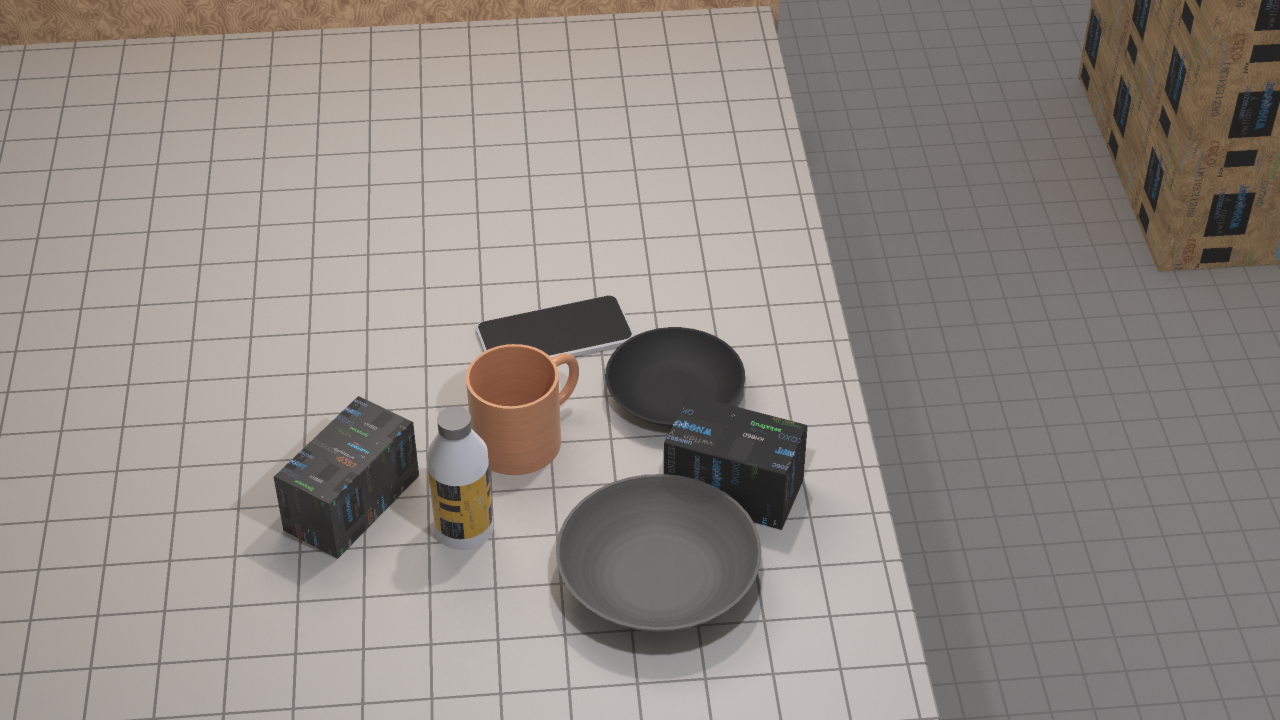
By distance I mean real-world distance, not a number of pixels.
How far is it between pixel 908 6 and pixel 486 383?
2.17 m

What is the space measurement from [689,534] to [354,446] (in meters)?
0.32

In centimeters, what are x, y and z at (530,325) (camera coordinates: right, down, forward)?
(-11.3, -3.6, 210.5)

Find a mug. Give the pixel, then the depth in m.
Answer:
(523, 426), 1.921 m

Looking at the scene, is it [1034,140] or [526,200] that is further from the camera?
[1034,140]

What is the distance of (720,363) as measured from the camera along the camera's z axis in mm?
2055

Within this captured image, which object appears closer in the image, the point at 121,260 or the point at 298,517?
the point at 298,517

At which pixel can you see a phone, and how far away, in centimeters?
(561, 328), 210.2 centimeters

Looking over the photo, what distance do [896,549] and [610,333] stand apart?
39.2 centimetres

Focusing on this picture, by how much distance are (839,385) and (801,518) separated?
7.28 inches

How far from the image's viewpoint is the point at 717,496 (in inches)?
74.56

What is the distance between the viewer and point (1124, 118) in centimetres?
348.6

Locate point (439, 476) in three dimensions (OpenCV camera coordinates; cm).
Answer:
(-18.0, 10.4, 183.4)

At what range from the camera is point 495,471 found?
1.97m

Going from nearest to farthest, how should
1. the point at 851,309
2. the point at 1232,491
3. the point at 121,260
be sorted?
the point at 121,260, the point at 1232,491, the point at 851,309

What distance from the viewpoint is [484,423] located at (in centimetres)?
192.8

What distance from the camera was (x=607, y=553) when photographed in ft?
6.18

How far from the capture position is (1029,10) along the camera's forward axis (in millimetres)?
3910

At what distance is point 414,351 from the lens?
209.0 cm
